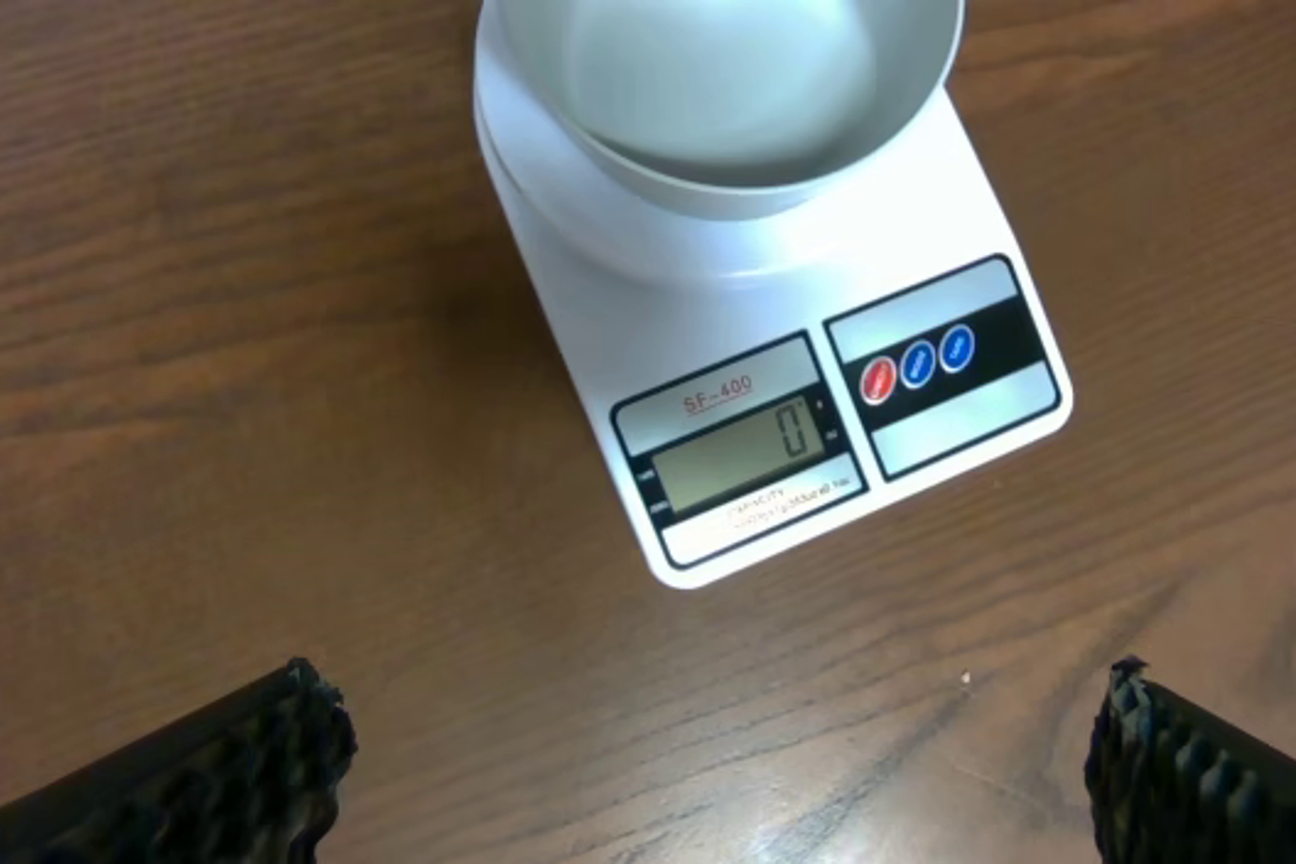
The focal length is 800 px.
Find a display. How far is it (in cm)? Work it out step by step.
Location: (771, 440)
Edge pixels: (663, 486), (812, 425)
Span in pixels = √((812 − 663)² + (486 − 425)²) = 161 px
True span ≈ 5.1 cm
Distance from the camera = focal length × true span ÷ span in pixels = 800 × 5.1 ÷ 161 = 25.3 cm
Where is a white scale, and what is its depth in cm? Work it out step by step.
Location: (808, 352)
Edge pixels: (548, 314), (969, 144)
Span in pixels = √((969 − 548)² + (314 − 144)²) = 454 px
True span ≈ 15.0 cm
Distance from the camera = focal length × true span ÷ span in pixels = 800 × 15.0 ÷ 454 = 26.4 cm
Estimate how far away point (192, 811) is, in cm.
7.3
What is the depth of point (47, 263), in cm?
25.5
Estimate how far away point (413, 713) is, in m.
0.246
